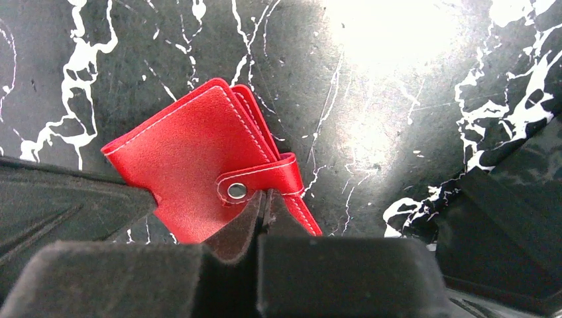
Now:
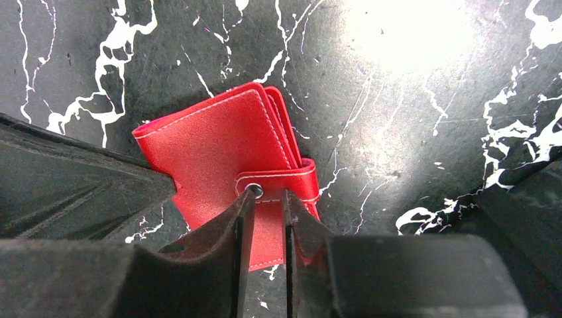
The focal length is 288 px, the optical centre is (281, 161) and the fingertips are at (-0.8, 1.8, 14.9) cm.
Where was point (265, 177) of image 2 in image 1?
[245, 175]
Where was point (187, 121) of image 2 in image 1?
[155, 129]
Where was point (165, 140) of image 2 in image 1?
[135, 152]
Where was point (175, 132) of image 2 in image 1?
[145, 143]
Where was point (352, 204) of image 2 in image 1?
[337, 201]
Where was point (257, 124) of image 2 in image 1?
[227, 121]
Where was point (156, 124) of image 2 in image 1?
[124, 137]
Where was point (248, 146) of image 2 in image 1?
[223, 146]
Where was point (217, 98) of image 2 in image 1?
[181, 100]
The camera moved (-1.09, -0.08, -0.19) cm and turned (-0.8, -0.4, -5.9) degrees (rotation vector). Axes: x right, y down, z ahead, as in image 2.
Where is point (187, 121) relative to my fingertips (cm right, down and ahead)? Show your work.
Same point in image 1: (155, 129)
Lens distortion: small
With the camera's turn undone = (155, 129) rotated by (0.8, 0.4, 5.9) degrees = (161, 112)
Parallax in x = 161 − 187 = -26 px
Pixels from centre = 161 − 281 = -120 px
Depth = (focal length × move right − pixels from centre × move ahead) ÷ parallax = (288 × (-1.09) − (-120) × (-0.19)) ÷ (-26) = (-313.92 − 22.8) ÷ (-26) = -336.72 ÷ (-26) = 13.0 cm
Right of the camera = (x − centre x) × depth ÷ focal length = (187 − 281) × 13.0 ÷ 288 = -4.2 cm
Down from the camera = (y − centre y) × depth ÷ focal length = (121 − 161) × 13.0 ÷ 288 = -1.8 cm
From the fingertips = (right, down, depth) − fingertips = (-4.2, -1.8, 13.0) − (-0.8, 1.8, 14.9) = (-3.4, -3.6, -1.9) cm
Would the fingertips close on that exact spot? no
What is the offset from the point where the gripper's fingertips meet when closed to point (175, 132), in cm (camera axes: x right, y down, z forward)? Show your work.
Same point in image 1: (145, 143)
Lens distortion: small
With the camera's turn undone = (145, 143) rotated by (0.8, 0.4, 5.9) degrees = (150, 125)
Parallax in x = 150 − 175 = -25 px
Pixels from centre = 150 − 281 = -131 px
Depth = (focal length × move right − pixels from centre × move ahead) ÷ parallax = (288 × (-1.09) − (-131) × (-0.19)) ÷ (-25) = (-313.92 − 24.89) ÷ (-25) = -338.81 ÷ (-25) = 13.6 cm
Right of the camera = (x − centre x) × depth ÷ focal length = (175 − 281) × 13.6 ÷ 288 = -5.0 cm
Down from the camera = (y − centre y) × depth ÷ focal length = (132 − 161) × 13.6 ÷ 288 = -1.4 cm
From the fingertips = (right, down, depth) − fingertips = (-5.0, -1.4, 13.6) − (-0.8, 1.8, 14.9) = (-4.2, -3.2, -1.3) cm
Would the fingertips close on that exact spot? no
